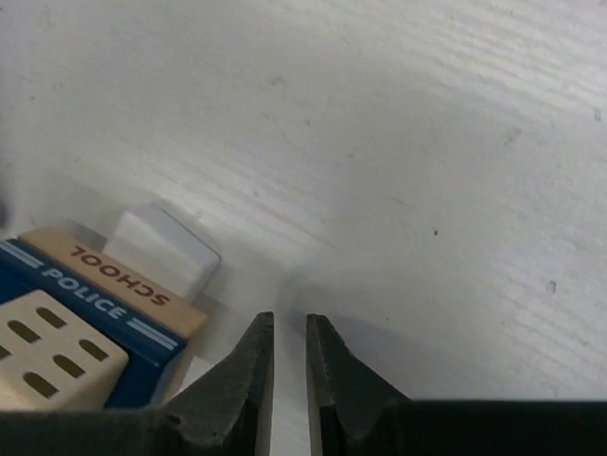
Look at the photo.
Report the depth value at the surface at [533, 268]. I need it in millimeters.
137 millimeters
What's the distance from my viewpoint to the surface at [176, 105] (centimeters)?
15.4 centimeters
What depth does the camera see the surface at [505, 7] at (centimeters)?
12.7 centimeters
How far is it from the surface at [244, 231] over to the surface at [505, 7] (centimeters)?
9.1 centimeters
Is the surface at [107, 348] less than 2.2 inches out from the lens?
no
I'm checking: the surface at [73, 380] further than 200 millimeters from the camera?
no
